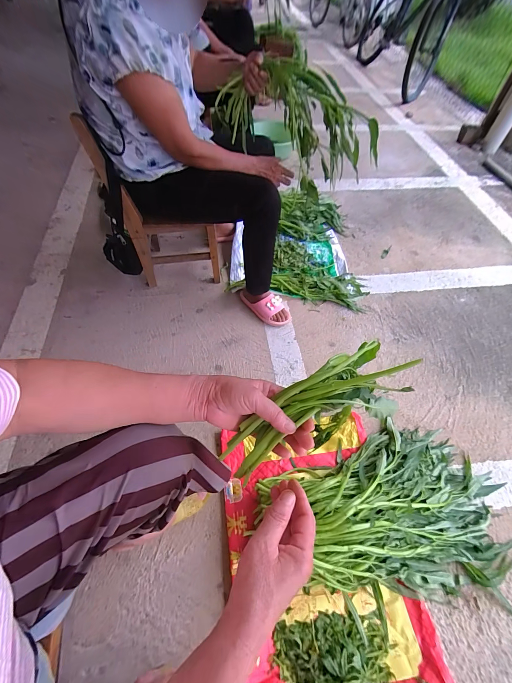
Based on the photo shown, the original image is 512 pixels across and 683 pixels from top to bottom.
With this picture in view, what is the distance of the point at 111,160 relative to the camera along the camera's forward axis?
798 millimetres

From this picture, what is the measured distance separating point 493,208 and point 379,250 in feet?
2.50

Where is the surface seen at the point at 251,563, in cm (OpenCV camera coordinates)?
(-0.4, 21.2, 25.4)

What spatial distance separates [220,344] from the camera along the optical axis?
1017mm

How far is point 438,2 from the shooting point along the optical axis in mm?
1810

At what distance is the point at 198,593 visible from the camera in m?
0.61

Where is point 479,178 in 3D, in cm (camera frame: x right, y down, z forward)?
(128.9, -92.5, 166.0)

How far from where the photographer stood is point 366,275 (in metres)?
1.23

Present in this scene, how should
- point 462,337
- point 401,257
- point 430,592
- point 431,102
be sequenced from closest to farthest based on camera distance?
point 430,592
point 462,337
point 401,257
point 431,102

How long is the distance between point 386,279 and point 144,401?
1.18 m

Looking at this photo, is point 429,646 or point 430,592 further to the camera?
point 430,592

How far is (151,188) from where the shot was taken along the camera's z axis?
831mm

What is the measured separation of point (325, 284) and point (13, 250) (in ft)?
4.55

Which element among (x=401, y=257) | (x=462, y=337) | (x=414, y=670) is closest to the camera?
(x=414, y=670)

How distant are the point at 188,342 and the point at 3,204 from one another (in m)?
1.22

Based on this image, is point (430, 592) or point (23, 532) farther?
point (430, 592)

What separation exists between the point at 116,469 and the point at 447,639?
0.84 m

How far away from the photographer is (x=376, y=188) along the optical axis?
61.66 inches

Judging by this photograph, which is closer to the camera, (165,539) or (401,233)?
(165,539)

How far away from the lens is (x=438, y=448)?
2.675 ft

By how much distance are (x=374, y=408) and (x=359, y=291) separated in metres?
0.91

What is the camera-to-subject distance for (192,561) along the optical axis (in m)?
0.65

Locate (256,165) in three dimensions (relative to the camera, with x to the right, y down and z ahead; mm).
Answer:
(2, -492, 837)
